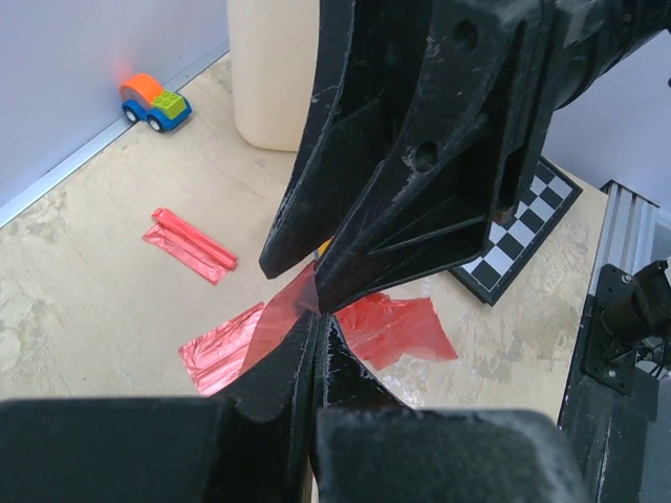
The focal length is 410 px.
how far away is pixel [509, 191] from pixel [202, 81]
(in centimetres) approx. 62.7 centimetres
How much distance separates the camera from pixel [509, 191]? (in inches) approx. 6.1 inches
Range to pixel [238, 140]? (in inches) approx. 24.1 inches
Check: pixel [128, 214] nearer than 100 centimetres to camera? yes
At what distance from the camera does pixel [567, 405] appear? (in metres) approx. 0.530 metres
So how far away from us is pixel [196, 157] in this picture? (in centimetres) approx. 58.1 centimetres
